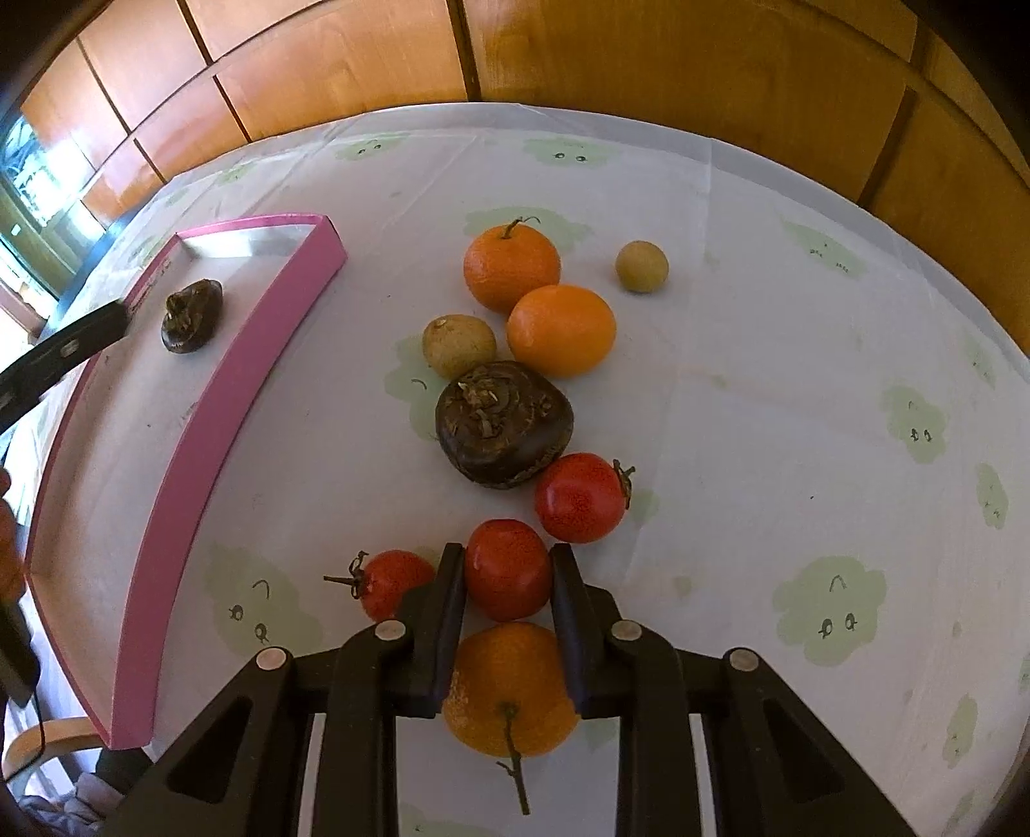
Question: Not the length, the width: how wide is the orange at pixel x=559, y=326?
Answer: Approximately 3.9 cm

Question: Using depth, how far is the red fruit at pixel x=506, y=556 from the orange at pixel x=559, y=326?
Answer: Approximately 7.7 cm

Question: Next: the orange at pixel x=559, y=326 or the round red tomato at pixel x=391, y=573, which is closer to the camera?
Answer: The round red tomato

Question: how far away is the red fruit at pixel x=506, y=556 from the camera in this shot
Answer: Approximately 10.3 cm

